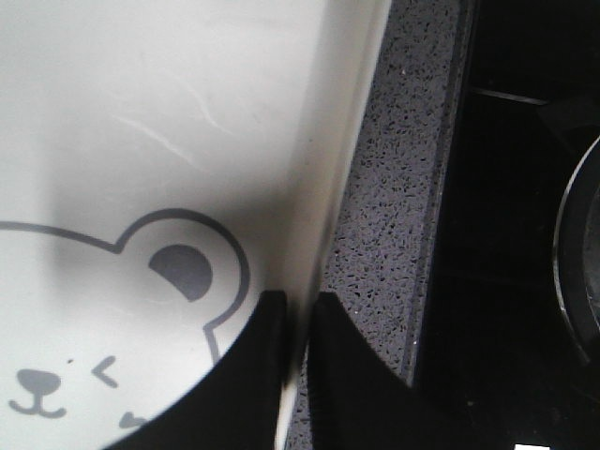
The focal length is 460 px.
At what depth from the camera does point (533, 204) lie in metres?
0.244

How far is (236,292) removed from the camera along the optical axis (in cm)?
13.2

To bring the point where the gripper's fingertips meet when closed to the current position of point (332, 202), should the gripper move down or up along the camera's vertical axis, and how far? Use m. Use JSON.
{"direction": "up", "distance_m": 0.032}

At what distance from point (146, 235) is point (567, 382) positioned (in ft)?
0.755

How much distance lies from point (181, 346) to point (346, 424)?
79 mm

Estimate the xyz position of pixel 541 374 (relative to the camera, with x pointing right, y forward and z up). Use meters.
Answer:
(0.123, 0.244, -0.086)

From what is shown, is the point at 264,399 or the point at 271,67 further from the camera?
the point at 271,67

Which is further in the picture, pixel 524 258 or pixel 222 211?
pixel 524 258

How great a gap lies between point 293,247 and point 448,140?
0.141m

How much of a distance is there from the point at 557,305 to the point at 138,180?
0.219 m

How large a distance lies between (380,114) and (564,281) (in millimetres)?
126

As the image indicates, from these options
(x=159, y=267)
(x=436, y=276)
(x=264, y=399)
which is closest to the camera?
(x=264, y=399)

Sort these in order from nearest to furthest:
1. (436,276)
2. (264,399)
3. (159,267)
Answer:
1. (264,399)
2. (159,267)
3. (436,276)

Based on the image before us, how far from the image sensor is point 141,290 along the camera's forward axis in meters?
0.129

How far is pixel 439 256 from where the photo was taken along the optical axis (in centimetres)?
24.2

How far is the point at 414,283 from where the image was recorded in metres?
0.245

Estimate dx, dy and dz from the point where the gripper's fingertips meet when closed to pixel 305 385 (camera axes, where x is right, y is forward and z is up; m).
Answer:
(0.001, 0.118, -0.060)

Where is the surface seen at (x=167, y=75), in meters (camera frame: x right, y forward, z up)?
(-0.039, 0.136, 0.039)

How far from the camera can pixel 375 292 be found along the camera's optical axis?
0.243 metres

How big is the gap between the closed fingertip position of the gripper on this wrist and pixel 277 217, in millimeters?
32

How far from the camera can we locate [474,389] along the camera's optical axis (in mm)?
242

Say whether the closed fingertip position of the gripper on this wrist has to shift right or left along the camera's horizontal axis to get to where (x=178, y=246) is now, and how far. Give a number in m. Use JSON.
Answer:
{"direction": "left", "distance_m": 0.034}

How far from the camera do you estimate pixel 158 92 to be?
0.444 ft

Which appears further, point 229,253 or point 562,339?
point 562,339

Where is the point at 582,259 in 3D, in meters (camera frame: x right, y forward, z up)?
(0.142, 0.239, -0.026)

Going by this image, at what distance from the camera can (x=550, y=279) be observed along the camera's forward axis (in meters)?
0.244

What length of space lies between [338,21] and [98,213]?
3.56 inches
